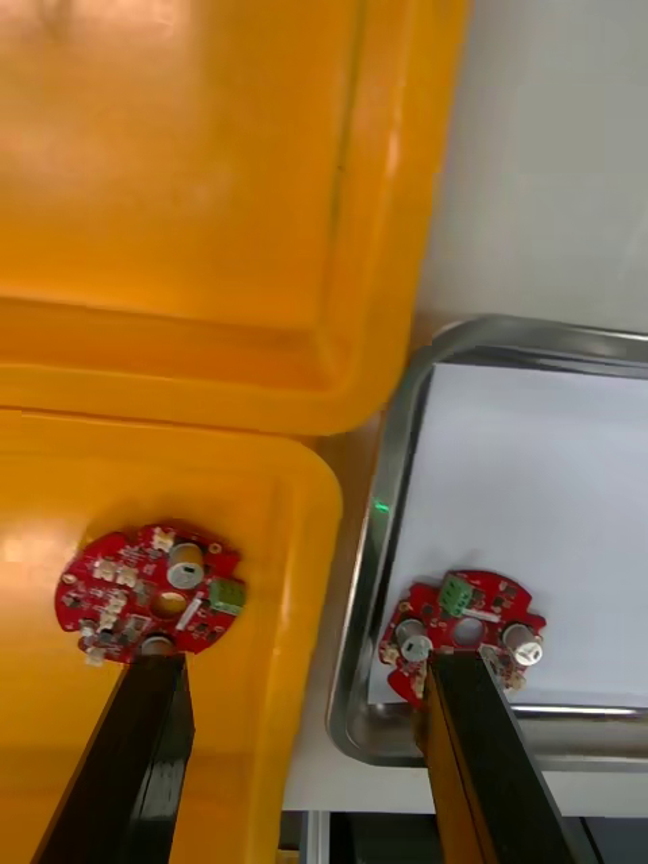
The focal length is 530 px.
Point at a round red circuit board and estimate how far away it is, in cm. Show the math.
Location: (155, 589)
Edge pixels: (56, 605), (239, 580)
Apparent span = sqrt((239 - 56)**2 + (605 - 580)**2) = 185 px
Actual span ~ 8.9 cm
Distance from the camera = focal length * actual span / apparent span = 530 * 8.9 / 185 = 25.5 cm
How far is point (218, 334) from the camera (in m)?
0.219
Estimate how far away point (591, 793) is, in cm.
37.2
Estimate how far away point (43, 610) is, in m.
0.275
